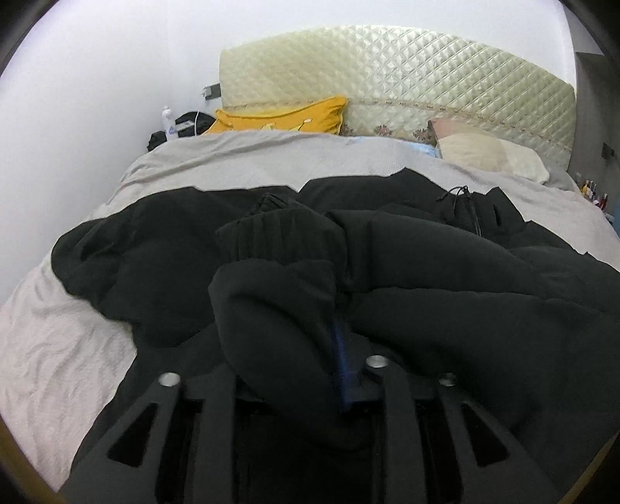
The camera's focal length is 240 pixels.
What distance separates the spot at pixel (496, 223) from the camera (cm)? Around 22.4 centimeters.
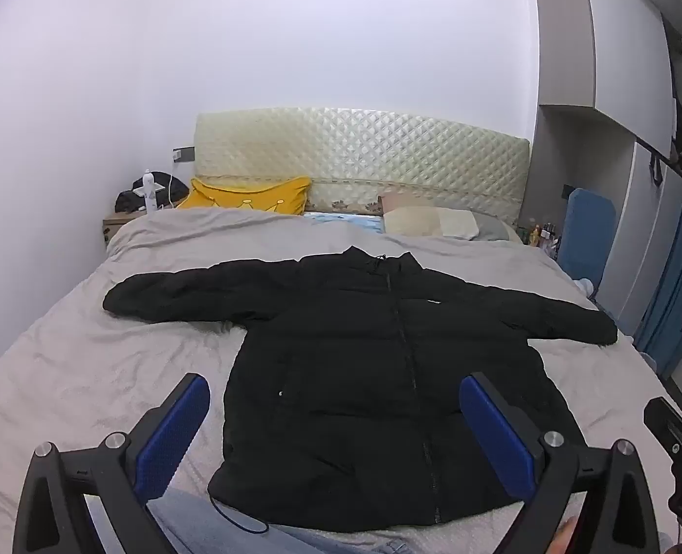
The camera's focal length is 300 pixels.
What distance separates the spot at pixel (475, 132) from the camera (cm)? Around 125.3 centimeters.
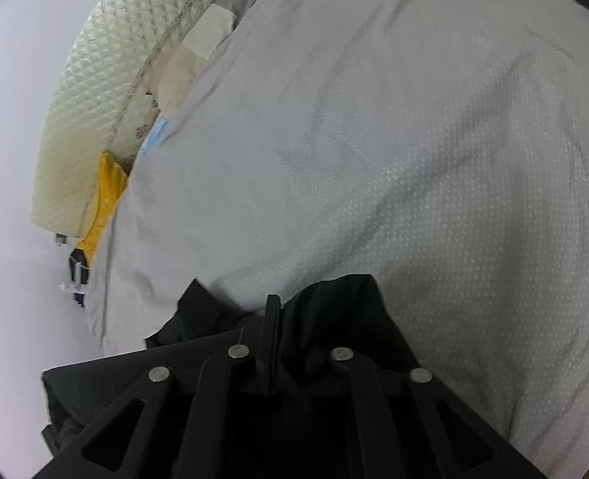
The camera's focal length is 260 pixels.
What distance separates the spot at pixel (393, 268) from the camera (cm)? Around 19.1 centimeters.
